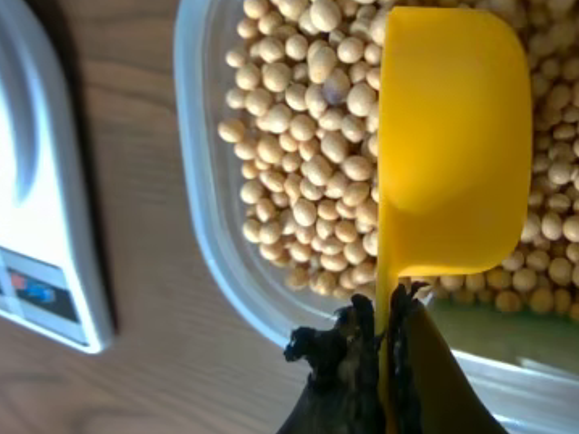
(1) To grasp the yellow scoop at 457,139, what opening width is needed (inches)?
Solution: It measures about 1.2 inches.
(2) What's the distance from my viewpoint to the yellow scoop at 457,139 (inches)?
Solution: Close to 4.0 inches.
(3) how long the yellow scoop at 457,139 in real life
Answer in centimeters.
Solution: Estimated 5.3 centimeters.
